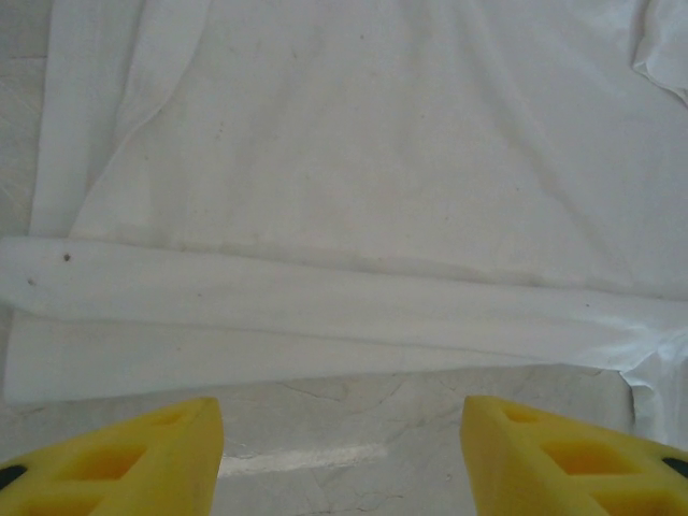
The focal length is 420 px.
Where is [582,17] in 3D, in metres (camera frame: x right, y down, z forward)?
(0.182, -0.180, 0.311)

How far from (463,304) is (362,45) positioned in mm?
171

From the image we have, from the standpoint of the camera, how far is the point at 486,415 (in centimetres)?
7.9

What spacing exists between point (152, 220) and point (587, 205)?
309 millimetres

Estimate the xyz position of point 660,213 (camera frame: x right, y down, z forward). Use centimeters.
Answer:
(28.2, -4.0, 36.5)

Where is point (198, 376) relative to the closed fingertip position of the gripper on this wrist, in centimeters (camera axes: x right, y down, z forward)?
(-7.1, 2.4, 11.8)

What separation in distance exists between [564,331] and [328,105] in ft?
0.801

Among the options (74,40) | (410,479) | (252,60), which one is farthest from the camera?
(410,479)

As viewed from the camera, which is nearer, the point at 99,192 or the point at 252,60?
the point at 99,192

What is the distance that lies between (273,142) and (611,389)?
33.8cm

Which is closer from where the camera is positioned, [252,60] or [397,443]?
[252,60]

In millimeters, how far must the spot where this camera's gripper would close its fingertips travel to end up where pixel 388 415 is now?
179

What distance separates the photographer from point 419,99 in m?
0.256

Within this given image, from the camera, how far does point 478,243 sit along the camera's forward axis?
0.920 feet

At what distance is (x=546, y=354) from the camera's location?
0.314m

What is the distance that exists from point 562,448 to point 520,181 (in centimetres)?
25.5

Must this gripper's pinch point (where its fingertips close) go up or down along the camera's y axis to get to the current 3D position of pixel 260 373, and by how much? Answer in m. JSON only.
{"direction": "down", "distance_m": 0.025}

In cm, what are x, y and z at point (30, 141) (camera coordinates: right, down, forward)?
(-13.0, -5.0, 17.7)

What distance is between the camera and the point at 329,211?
0.772 ft

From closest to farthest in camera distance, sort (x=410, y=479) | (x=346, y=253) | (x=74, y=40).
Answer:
(x=74, y=40) < (x=346, y=253) < (x=410, y=479)

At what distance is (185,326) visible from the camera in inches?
8.15

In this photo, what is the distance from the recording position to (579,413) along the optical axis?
0.334 metres

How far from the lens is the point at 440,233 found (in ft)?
0.875

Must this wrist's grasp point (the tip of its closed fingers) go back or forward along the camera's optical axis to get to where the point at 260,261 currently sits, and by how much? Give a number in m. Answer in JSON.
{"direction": "forward", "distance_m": 0.128}

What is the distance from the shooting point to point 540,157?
0.301 m

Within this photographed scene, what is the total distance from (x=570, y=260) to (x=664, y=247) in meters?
0.124

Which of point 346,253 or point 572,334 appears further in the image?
point 572,334
